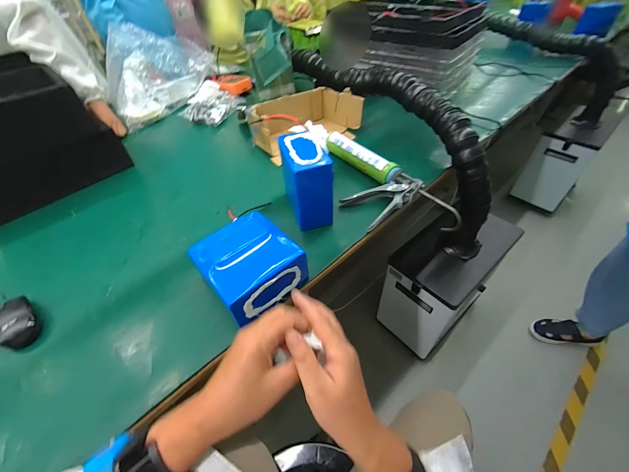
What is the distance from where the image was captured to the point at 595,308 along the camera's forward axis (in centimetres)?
108.5

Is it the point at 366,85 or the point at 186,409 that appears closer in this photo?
the point at 186,409

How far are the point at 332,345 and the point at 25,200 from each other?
856 mm

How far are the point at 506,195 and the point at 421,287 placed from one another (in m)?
1.381

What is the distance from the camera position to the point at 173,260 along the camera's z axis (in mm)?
561

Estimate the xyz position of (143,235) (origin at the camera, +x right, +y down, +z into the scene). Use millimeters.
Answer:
(-376, -1, 612)

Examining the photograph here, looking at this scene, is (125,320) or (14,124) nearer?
(125,320)

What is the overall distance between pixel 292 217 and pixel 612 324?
133.6 centimetres

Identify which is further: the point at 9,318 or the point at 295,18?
the point at 295,18

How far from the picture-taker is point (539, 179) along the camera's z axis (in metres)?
1.535

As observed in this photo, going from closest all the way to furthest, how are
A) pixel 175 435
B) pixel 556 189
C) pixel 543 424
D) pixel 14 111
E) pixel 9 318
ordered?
pixel 175 435 < pixel 9 318 < pixel 14 111 < pixel 543 424 < pixel 556 189

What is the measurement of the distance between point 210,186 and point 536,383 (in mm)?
1304

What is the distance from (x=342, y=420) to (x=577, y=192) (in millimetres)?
2282

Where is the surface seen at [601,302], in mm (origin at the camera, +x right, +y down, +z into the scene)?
(1078, 250, 1049)

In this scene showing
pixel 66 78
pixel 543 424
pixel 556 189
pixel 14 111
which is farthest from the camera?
pixel 556 189

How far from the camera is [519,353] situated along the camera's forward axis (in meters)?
1.120

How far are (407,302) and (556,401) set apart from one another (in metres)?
0.664

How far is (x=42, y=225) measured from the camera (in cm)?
66.7

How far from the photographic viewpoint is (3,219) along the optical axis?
0.670 m

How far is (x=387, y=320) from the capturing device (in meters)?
1.096

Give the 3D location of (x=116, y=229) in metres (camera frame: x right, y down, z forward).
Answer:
(-0.450, -0.015, 0.632)

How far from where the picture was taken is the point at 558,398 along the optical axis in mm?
1010

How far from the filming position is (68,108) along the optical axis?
667 millimetres
